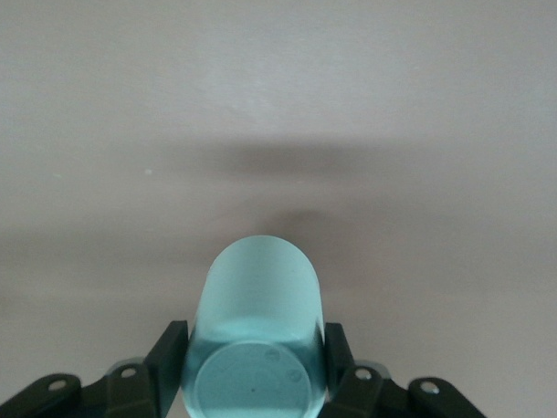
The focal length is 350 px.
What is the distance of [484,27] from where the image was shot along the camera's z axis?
0.965ft

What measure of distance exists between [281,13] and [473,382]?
0.421m

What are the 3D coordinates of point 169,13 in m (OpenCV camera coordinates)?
(-0.092, -0.165, 0.296)

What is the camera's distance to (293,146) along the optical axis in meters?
0.321

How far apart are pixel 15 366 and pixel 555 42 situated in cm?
61.6

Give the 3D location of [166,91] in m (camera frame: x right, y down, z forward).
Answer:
(-0.099, -0.103, 0.312)

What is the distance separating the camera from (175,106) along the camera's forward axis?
0.315 meters

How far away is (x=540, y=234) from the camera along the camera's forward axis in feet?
1.106

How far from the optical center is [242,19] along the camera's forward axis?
296mm

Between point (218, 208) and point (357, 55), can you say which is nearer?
point (357, 55)

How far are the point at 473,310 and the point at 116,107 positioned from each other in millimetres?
400

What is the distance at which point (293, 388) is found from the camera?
0.424 ft

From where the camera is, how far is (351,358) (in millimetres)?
123

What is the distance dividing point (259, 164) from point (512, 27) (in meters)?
0.244

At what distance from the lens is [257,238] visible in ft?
0.681

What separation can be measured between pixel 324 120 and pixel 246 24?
10.4 cm

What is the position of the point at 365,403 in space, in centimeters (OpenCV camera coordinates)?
(2.4, 5.4, 9.7)

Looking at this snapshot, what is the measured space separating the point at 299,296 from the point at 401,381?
0.295 metres

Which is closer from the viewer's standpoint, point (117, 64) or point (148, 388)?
point (148, 388)

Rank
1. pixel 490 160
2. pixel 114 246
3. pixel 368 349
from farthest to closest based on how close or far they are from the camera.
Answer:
1. pixel 368 349
2. pixel 114 246
3. pixel 490 160

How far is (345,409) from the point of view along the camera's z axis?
3.62 inches

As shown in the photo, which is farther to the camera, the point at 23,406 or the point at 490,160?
the point at 490,160

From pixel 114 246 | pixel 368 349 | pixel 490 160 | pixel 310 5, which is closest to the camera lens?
pixel 310 5
